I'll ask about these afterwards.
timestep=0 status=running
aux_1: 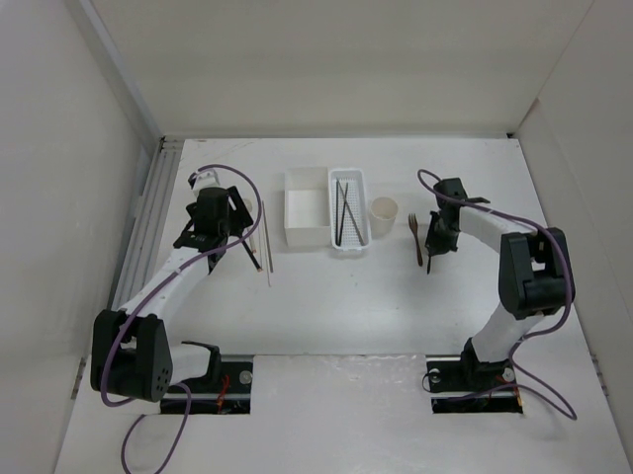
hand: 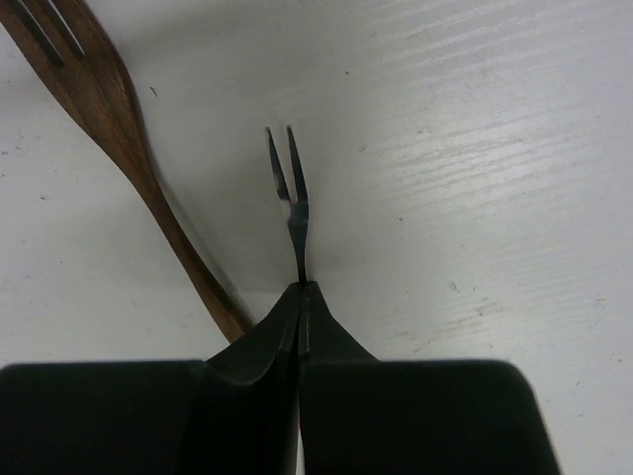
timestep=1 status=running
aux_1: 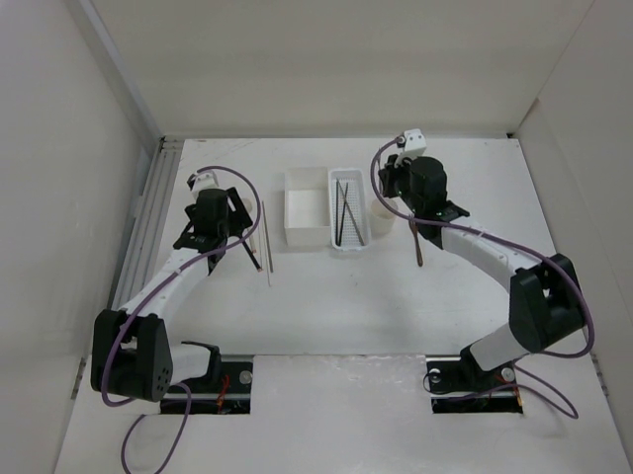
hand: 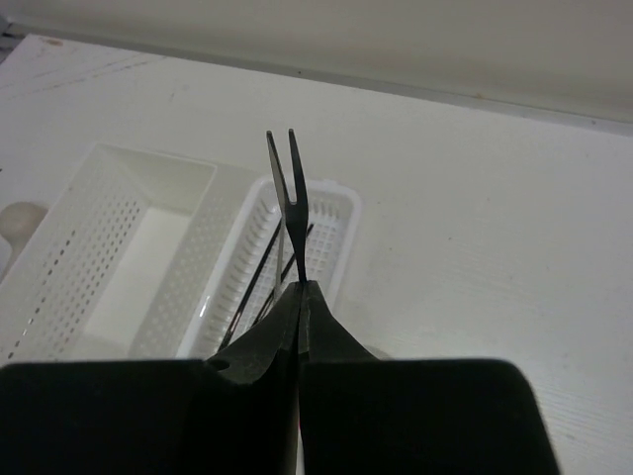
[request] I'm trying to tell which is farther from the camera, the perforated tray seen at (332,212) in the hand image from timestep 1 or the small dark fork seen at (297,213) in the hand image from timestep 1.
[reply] My answer is the perforated tray.
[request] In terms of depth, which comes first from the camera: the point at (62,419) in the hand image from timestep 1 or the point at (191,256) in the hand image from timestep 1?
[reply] Looks like the point at (62,419) in the hand image from timestep 1.
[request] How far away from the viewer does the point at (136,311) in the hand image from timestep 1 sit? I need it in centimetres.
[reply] It's 36.6cm away.
